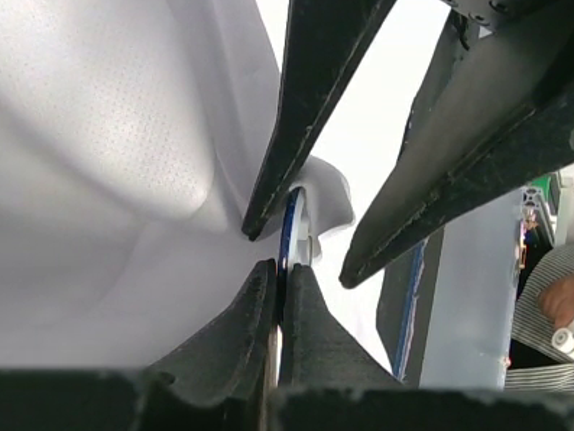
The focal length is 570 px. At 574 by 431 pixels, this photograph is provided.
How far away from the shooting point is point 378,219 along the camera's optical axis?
0.142 m

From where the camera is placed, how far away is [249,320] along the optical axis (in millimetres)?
102

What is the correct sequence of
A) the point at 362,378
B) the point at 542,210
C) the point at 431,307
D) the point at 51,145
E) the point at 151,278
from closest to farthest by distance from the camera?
the point at 362,378 → the point at 51,145 → the point at 151,278 → the point at 431,307 → the point at 542,210

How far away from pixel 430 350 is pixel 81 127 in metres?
0.412

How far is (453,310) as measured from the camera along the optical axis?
1.801 feet

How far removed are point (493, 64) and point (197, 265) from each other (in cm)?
11.1

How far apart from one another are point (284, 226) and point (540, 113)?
0.068m

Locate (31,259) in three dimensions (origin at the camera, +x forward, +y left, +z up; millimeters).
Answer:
(157, 70, -12)

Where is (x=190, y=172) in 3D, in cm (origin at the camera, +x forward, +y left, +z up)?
(16.3, 2.7, 1.2)

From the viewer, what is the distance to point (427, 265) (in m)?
0.463

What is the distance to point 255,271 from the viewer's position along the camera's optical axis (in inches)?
5.32

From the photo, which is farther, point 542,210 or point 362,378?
point 542,210

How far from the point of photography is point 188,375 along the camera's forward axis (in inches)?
3.06

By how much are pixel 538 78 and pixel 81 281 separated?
0.134m

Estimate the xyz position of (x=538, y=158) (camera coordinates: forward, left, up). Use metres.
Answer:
(0.102, -0.046, 0.010)

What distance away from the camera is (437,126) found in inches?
5.28

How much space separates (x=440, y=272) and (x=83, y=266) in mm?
386

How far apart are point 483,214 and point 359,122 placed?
0.352 m

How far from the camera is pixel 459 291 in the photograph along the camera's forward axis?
560 mm

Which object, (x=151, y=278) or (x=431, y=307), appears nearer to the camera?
(x=151, y=278)

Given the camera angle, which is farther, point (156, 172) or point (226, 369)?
point (156, 172)

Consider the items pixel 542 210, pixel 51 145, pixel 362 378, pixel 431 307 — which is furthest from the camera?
pixel 542 210

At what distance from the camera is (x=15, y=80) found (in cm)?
13.7
